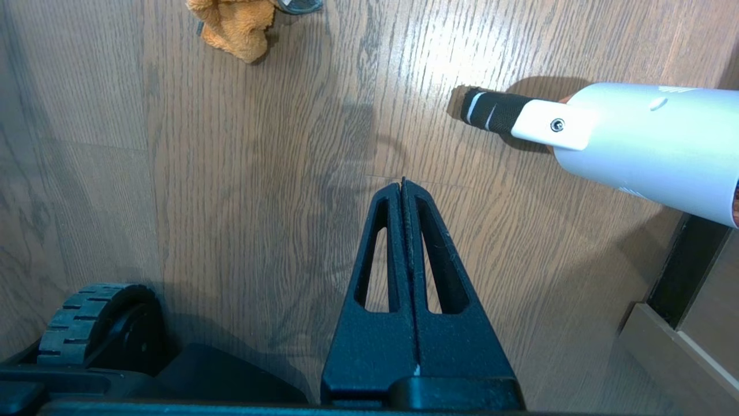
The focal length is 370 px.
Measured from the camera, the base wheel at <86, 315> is 39.0 centimetres away.
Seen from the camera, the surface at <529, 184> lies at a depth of 40.4 centimetres.
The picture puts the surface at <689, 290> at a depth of 40.2 centimetres.
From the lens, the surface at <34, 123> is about 41.4 centimetres away.
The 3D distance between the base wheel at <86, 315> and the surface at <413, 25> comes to 44.5 centimetres.
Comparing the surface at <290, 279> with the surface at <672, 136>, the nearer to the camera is the surface at <672, 136>.
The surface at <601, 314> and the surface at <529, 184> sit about 20.1 centimetres from each other.
